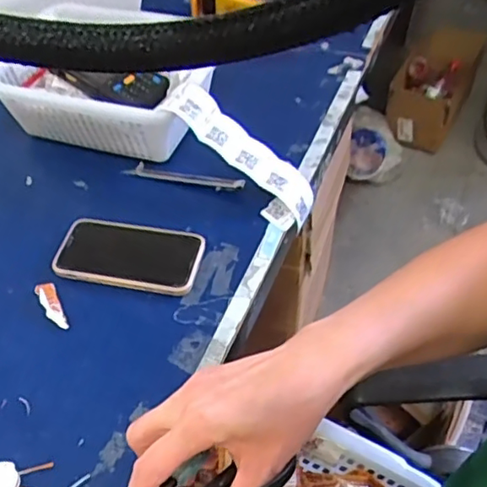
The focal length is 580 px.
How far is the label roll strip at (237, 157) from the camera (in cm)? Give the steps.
Edge pixels: (172, 88), (311, 208)
Real size parallel to the image plane ≈ 19.8 cm
Size in pixels = √((311 - 172)² + (208 - 88)²) = 184 px
Depth = focal length · real size / size in pixels = 580 · 19.8 / 184 = 62.4 cm
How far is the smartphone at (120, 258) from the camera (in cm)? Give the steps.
Edge pixels: (61, 244), (199, 267)
Real size parallel to the image plane ≈ 14.6 cm
Size in pixels = √((199 - 61)² + (267 - 244)²) = 140 px
Depth = focal length · real size / size in pixels = 580 · 14.6 / 140 = 60.5 cm
